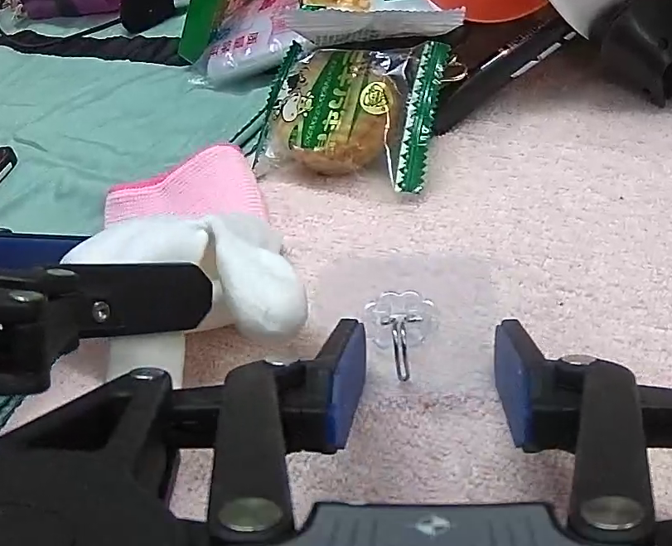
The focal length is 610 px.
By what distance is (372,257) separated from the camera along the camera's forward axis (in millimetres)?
218

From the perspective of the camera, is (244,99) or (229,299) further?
(244,99)

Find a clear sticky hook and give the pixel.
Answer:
(403, 319)

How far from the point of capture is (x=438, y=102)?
0.830ft

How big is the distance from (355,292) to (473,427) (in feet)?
0.215

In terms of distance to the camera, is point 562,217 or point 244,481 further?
point 562,217

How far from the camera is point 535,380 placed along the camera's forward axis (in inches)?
3.84

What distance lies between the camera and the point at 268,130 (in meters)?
0.262

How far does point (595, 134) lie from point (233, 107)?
7.60 inches

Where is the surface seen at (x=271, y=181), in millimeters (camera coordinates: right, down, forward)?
(-28, -39, 265)

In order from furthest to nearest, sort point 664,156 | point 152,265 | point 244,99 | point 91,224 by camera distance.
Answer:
point 244,99 → point 91,224 → point 664,156 → point 152,265

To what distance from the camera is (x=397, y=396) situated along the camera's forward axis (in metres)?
0.176

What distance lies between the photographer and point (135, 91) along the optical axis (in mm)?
386

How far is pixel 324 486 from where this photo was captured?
163mm

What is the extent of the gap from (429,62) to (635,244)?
0.113m

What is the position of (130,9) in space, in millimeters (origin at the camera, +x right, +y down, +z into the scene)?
(-179, -212, 465)

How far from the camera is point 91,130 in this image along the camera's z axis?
0.360 meters
